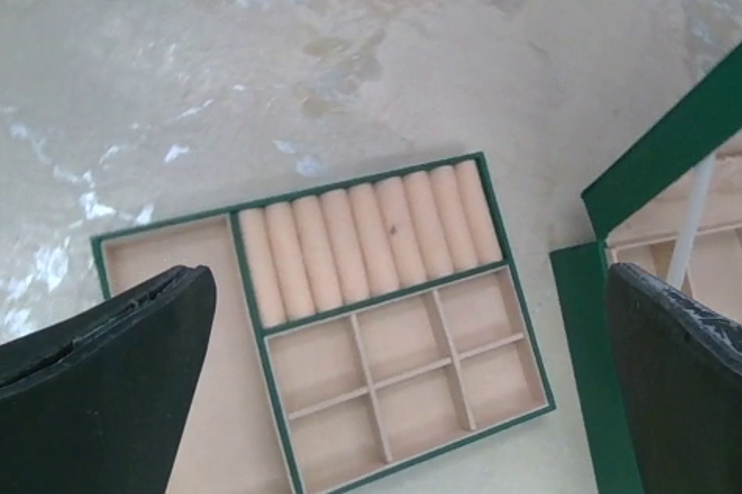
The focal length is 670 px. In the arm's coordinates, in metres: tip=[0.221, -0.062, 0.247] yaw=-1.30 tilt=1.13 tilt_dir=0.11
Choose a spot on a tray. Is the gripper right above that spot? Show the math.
Tray: at (394, 357)
Going straight down, the gripper lands at: (286, 324)
Error right in the picture ≈ 0.063 m
Error up in the picture ≈ -0.014 m
Picture right, in the arm's axes = (cos(yaw), sin(yaw)) = (cos(-1.30), sin(-1.30)) = (0.267, -0.964)
Picture up, in the arm's axes = (-sin(yaw), cos(yaw)) = (0.964, 0.267)
Move = error right · picture right + error up · picture up = 0.063 · (0.267, -0.964) + (-0.014) · (0.964, 0.267) = (0.003, -0.064) m
Target = tip + move = (0.221, -0.062) + (0.003, -0.064) = (0.224, -0.126) m
Distance to move = √(0.003² + (-0.064)²) = 0.064 m
Lined up (within 0.02 m)? 0.064 ≥ 0.02, so no
